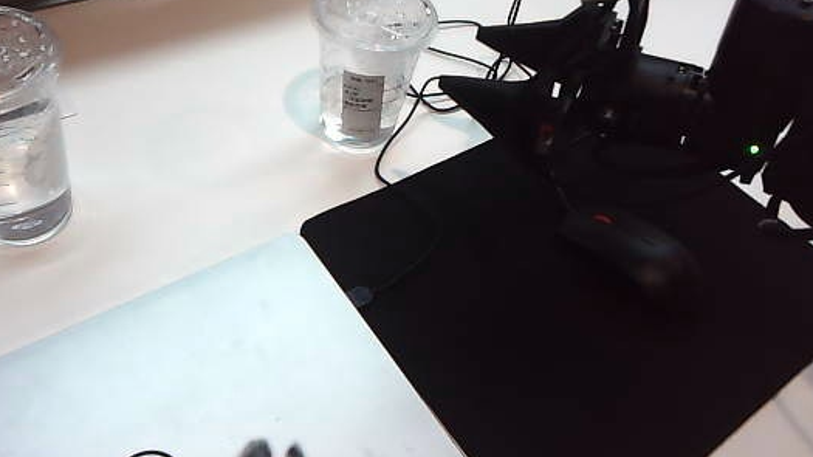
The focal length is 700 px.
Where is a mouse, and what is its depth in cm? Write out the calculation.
Pixel: (621, 240)
Endpoints: (576, 207), (689, 288)
Size in pixels = √((689 − 576)² + (288 − 207)²) = 139 px
True size ≈ 10.0 cm
Depth = focal length × true size ÷ size in pixels = 700 × 10.0 ÷ 139 = 50.4 cm
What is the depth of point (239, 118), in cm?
61.2
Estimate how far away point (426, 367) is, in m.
0.464
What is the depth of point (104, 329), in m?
0.443
